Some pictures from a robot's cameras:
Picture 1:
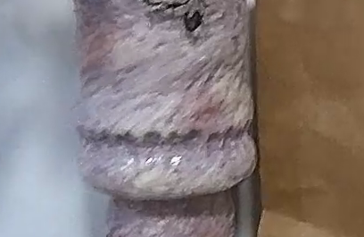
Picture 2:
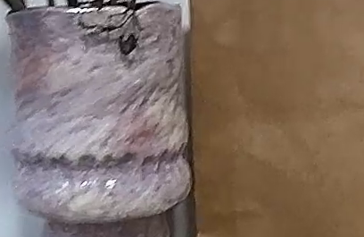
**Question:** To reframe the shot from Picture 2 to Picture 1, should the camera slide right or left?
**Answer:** left

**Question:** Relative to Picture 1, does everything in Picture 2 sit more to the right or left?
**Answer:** left

